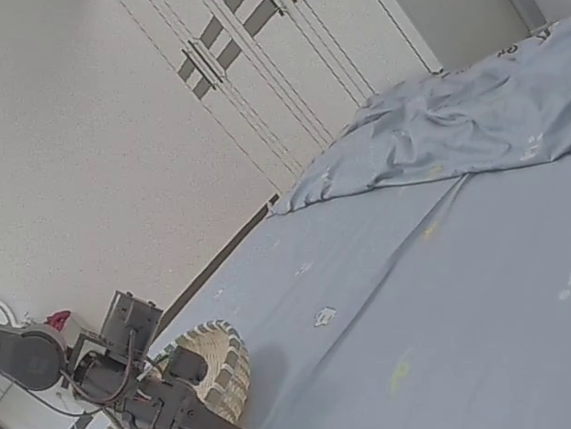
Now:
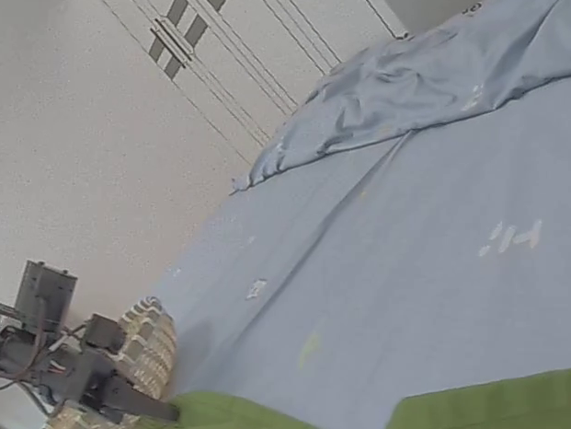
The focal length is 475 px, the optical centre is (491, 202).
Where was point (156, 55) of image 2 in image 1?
[186, 75]
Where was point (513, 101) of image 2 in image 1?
[570, 156]
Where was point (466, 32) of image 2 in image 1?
[517, 83]
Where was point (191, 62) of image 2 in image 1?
[222, 83]
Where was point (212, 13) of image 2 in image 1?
[247, 39]
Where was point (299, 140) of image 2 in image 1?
[346, 172]
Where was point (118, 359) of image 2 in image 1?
[204, 388]
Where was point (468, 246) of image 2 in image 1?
[548, 289]
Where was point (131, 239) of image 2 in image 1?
[152, 253]
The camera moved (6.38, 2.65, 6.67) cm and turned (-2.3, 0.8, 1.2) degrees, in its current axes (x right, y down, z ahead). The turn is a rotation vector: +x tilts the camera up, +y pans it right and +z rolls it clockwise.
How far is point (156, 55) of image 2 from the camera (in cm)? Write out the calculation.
Same point in image 1: (186, 75)
Lens distortion: too large to triangulate
Depth by eye ≈ 193.7 cm
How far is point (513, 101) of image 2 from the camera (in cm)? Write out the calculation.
Same point in image 1: (570, 156)
Lens distortion: small
Without the rotation = (570, 156) rotated by (2.3, -0.8, -1.2) degrees = (562, 135)
Disparity in x = 562 - 513 = 49 px
Pixels from centre = 562 - 491 = 71 px
Depth = (focal length * move right - pixels from centre * move ahead) / disparity = (475 * 6.38 - 71 * 6.67) / 49 = (3030.5 - 473.57) / 49 = 2556.93 / 49 = 52.2 cm
